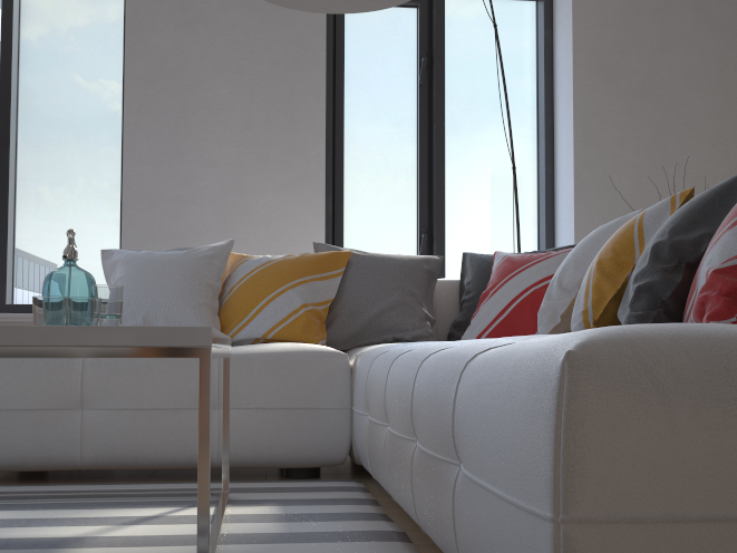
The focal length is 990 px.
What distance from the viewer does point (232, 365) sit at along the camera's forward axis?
3090 mm

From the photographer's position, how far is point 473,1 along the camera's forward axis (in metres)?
5.67

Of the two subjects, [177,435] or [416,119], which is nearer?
[177,435]

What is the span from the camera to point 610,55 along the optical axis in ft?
17.2

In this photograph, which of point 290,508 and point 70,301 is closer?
point 70,301

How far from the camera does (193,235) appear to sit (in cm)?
493

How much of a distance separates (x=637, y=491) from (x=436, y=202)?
4.48m

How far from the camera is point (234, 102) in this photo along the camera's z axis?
500 cm

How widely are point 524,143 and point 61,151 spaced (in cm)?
255

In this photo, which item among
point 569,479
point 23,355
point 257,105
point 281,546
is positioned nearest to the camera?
point 569,479

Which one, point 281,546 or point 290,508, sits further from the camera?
point 290,508

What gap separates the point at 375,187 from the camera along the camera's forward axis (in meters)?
5.52

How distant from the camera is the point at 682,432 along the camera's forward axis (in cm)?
99

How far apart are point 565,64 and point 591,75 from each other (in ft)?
0.58

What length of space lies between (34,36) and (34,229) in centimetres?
104

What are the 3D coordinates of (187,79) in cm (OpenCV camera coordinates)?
(-90, -98, 498)

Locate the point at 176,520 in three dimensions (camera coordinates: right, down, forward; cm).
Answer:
(-45, 57, 231)

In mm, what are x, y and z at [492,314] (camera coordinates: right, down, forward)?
(454, 141, 3610)

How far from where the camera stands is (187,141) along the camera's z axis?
4.96m

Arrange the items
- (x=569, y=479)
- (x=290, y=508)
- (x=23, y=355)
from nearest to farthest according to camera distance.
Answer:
(x=569, y=479) → (x=23, y=355) → (x=290, y=508)

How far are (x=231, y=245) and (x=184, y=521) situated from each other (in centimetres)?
180

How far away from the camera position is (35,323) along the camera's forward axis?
224cm

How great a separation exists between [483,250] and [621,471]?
15.1 ft
